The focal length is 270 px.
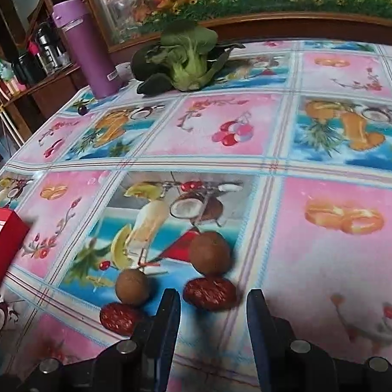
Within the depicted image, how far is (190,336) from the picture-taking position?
12.7 cm

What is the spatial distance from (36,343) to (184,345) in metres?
0.114

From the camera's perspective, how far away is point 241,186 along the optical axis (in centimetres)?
19.4

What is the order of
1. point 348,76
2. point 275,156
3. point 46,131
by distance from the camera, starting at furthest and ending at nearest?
point 46,131 → point 348,76 → point 275,156

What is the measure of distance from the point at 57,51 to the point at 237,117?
1.752 meters

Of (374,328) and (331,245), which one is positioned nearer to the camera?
(374,328)

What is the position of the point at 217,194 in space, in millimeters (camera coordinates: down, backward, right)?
(-1, -195, 16)

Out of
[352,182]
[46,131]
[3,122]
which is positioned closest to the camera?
[352,182]

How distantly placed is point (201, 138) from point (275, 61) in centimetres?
22.3

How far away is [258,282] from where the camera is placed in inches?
5.46

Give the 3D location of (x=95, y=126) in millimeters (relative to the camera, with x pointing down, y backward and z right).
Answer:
(-106, -369, -150)

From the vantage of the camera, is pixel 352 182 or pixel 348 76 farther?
pixel 348 76

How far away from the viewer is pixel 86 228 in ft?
0.697

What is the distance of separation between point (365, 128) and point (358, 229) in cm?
12.5

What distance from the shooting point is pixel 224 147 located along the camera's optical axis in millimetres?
235

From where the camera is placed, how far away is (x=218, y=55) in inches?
13.55

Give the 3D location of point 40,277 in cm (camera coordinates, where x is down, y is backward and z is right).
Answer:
(6.4, -18.9, -13.3)

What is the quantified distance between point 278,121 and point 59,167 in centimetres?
26.9

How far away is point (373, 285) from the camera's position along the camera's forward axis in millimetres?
115

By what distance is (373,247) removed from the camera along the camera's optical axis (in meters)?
0.130

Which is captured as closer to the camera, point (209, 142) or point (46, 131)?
point (209, 142)

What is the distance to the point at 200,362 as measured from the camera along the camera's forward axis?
115 millimetres

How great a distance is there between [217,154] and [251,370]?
173 mm
